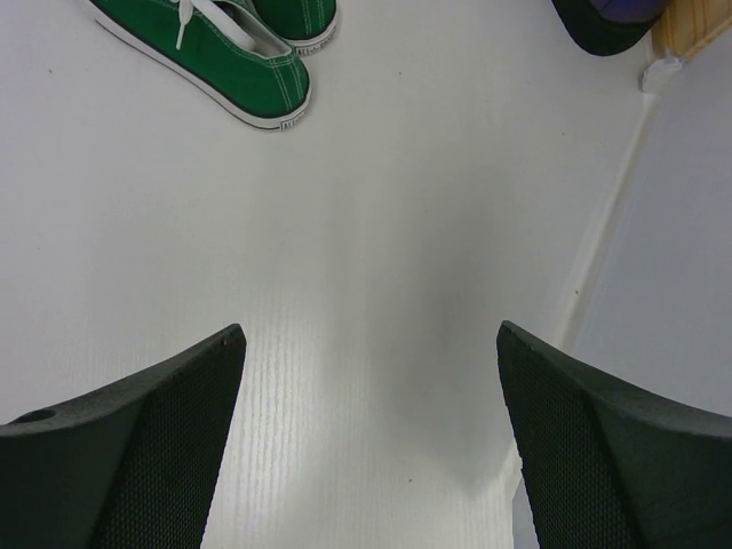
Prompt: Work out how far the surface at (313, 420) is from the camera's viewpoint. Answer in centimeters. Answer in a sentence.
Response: The camera is separated from the surface at (313, 420) by 33.6 centimeters.

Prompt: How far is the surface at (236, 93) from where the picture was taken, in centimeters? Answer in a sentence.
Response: The camera sees the surface at (236, 93) at a depth of 33.4 centimeters.

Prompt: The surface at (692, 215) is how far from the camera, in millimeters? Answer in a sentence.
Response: In camera coordinates, the surface at (692, 215) has a depth of 383 millimeters.

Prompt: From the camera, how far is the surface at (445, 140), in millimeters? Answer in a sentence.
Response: In camera coordinates, the surface at (445, 140) has a depth of 373 millimeters.

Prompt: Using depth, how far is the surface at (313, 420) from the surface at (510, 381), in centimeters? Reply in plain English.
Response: Straight-line distance, the surface at (313, 420) to the surface at (510, 381): 23.4 centimeters.

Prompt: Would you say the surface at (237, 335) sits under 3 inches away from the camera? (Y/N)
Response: N.

